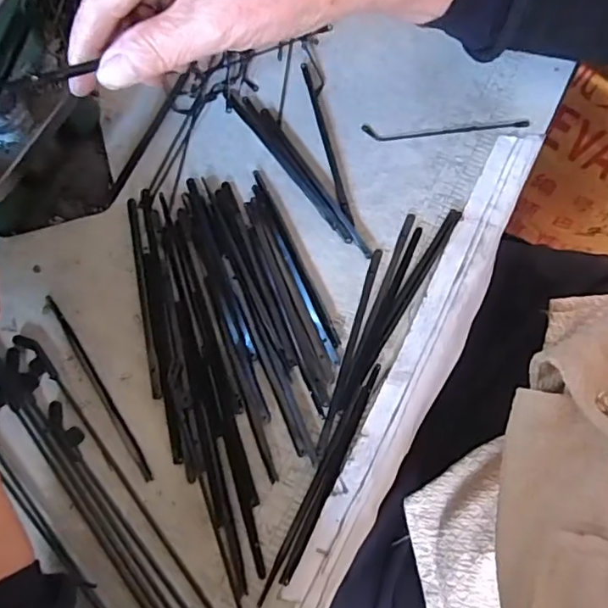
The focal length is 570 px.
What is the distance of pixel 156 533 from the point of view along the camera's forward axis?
0.241 m

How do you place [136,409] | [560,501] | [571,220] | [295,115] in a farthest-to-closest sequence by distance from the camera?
[571,220]
[295,115]
[136,409]
[560,501]

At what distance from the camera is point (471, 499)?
32.6 centimetres

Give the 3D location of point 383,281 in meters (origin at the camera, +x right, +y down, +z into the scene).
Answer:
(0.038, -0.011, 0.273)

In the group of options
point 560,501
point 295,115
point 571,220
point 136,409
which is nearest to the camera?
point 560,501

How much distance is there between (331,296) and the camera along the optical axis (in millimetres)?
271

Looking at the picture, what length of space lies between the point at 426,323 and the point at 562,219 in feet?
1.723

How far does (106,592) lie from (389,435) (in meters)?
0.134

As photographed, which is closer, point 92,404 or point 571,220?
point 92,404

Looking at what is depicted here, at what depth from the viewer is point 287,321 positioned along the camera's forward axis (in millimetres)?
265

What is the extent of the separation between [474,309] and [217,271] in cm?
12.4

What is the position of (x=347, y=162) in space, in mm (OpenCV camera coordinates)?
(22, -73, 293)

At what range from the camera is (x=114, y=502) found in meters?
0.245

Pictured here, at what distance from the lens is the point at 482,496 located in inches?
12.66

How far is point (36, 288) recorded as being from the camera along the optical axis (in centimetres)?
27.4

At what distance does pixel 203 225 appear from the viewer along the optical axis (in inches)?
11.03

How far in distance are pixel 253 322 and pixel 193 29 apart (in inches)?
4.98

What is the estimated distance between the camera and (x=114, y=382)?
26.1 cm

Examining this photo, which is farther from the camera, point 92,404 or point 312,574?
point 92,404

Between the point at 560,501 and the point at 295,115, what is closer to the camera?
the point at 560,501

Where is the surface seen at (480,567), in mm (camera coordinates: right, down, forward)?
(97, 144, 311)

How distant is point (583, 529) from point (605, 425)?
0.040 metres
